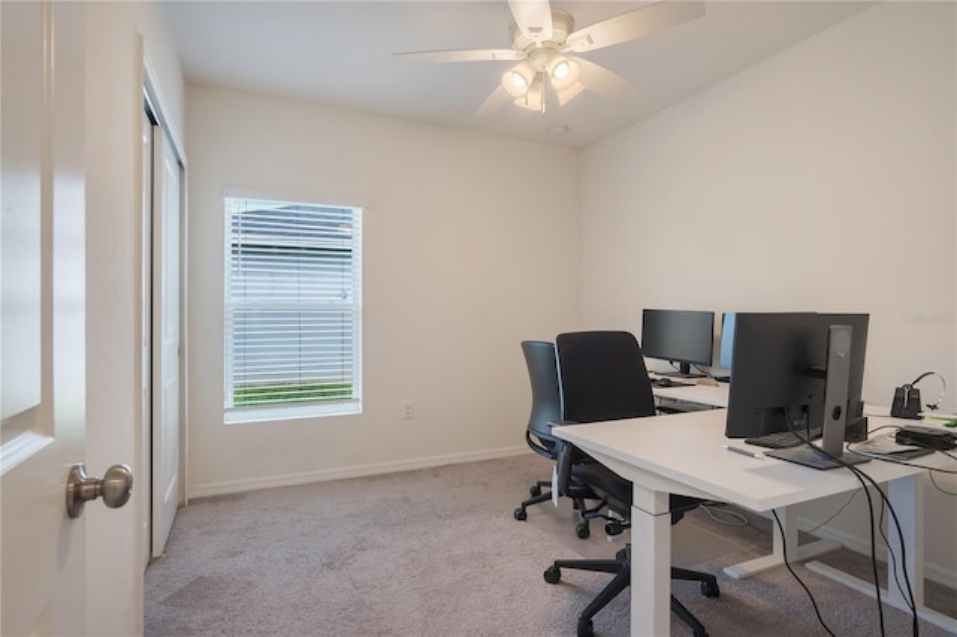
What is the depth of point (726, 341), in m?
2.97
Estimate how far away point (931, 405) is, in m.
2.15
